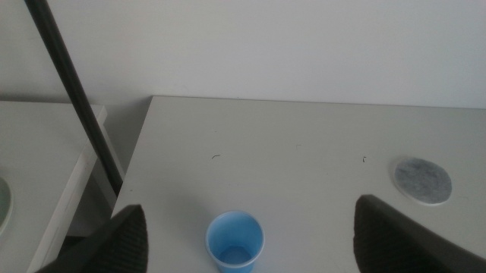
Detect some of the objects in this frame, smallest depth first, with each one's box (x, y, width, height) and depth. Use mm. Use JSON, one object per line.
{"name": "black metal pole", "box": [25, 0, 97, 196], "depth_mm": 366}
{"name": "blue plastic cup", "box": [206, 211, 58, 62], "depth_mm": 463}
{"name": "gray round coaster", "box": [394, 158, 58, 46], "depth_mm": 551}

